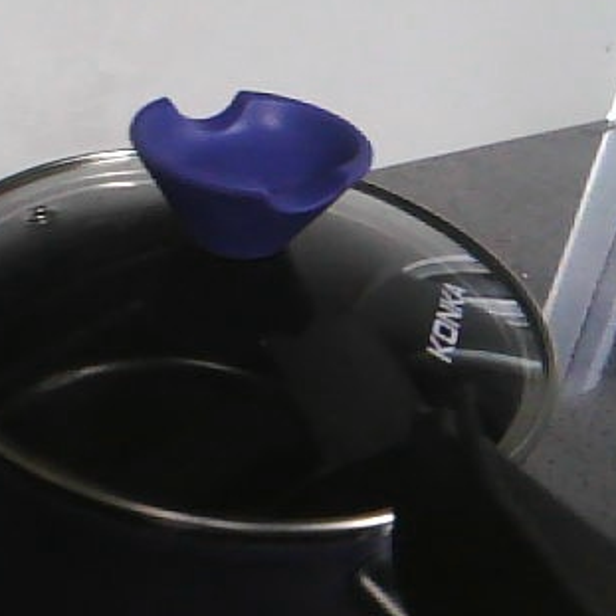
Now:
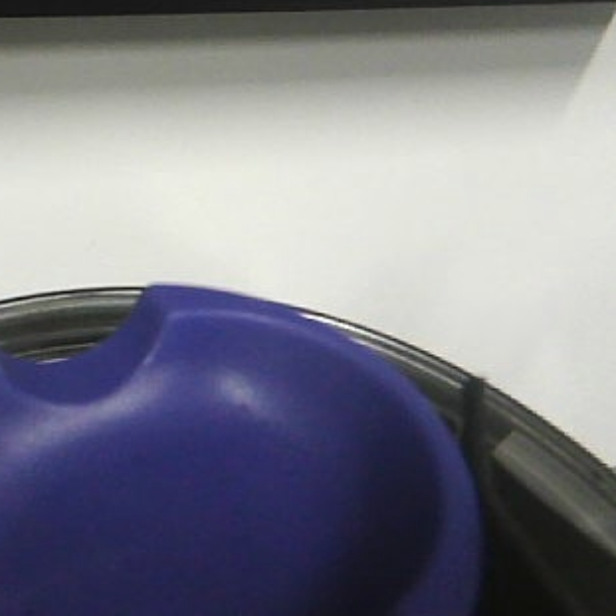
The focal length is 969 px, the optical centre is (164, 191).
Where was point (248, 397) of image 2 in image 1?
moved
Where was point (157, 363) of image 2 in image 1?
moved
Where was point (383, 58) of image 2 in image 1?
out of view
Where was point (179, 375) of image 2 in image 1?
moved
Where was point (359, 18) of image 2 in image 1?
out of view
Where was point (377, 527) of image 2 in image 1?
on the gripper
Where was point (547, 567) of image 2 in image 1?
on the gripper
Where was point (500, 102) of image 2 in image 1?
out of view
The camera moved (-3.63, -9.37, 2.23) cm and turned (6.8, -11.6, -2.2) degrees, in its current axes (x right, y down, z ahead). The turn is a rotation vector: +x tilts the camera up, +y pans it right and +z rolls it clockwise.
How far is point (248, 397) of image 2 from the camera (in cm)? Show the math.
Same point in image 1: it moved, so can't triangulate
Depth by eye ~ 9.5 cm
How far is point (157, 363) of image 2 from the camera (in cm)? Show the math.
Same point in image 1: it moved, so can't triangulate
Depth by eye ~ 9.6 cm
